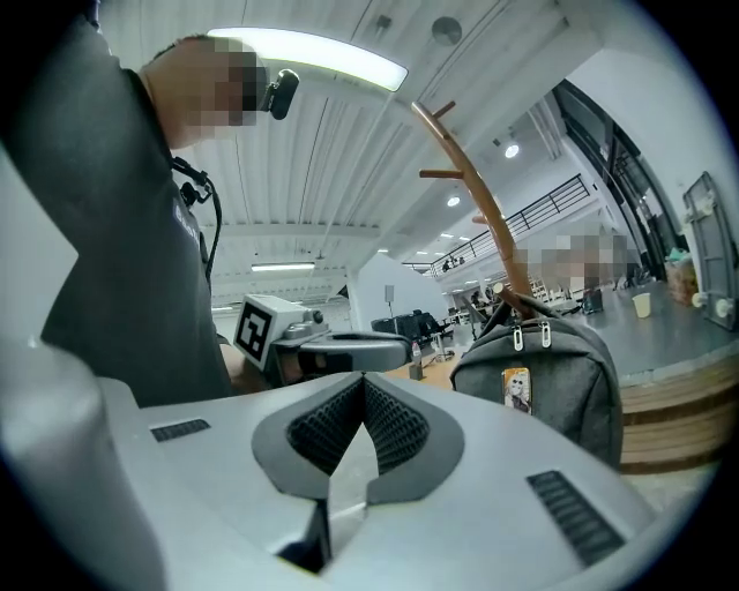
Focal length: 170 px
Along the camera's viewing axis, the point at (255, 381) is 16.8 centimeters out.
